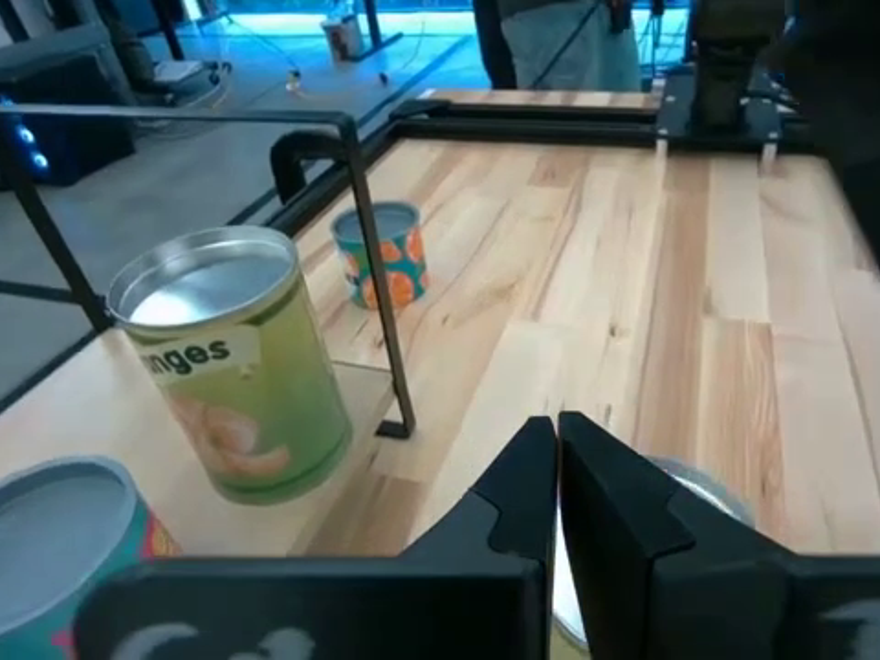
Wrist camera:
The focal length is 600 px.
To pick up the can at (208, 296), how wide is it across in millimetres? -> 60 millimetres
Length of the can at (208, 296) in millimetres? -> 115 millimetres
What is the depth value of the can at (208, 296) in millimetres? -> 208 millimetres
